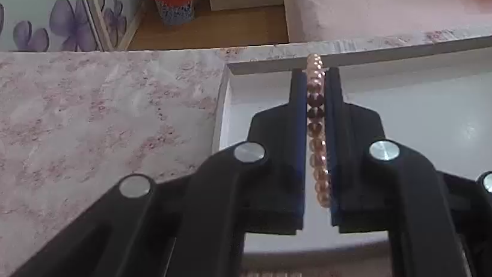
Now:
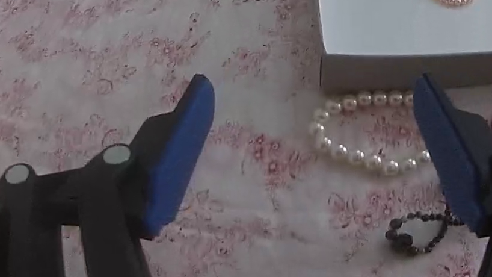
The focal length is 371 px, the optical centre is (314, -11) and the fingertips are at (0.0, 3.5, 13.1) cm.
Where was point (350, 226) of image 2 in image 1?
out of view
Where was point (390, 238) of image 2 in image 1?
out of view
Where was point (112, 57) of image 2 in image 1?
[55, 222]
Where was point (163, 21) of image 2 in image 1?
[95, 190]
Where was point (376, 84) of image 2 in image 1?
[260, 267]
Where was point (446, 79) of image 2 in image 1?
[336, 259]
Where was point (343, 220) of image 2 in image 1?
out of view
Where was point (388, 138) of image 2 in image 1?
out of view
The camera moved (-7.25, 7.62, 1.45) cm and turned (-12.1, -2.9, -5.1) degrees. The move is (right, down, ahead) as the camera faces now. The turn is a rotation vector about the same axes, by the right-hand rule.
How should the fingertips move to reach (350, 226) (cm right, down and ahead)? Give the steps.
Match in image 1: out of view, so can't triangulate
Estimated depth ≈ 14.9 cm
Right of the camera ≈ 1.7 cm
Down from the camera ≈ 11.2 cm
From the fingertips = (right, down, depth) - fingertips = (1.7, 11.2, 14.9) - (0.0, 3.5, 13.1) = (1.7, 7.7, 1.8) cm
Would closing now pinch that exact spot? no
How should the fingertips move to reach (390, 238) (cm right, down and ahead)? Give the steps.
Match in image 1: out of view, so can't triangulate
Estimated depth ≈ 13.8 cm
Right of the camera ≈ 3.4 cm
Down from the camera ≈ 11.3 cm
From the fingertips = (right, down, depth) - fingertips = (3.4, 11.3, 13.8) - (0.0, 3.5, 13.1) = (3.4, 7.8, 0.7) cm
Would closing now pinch that exact spot? no
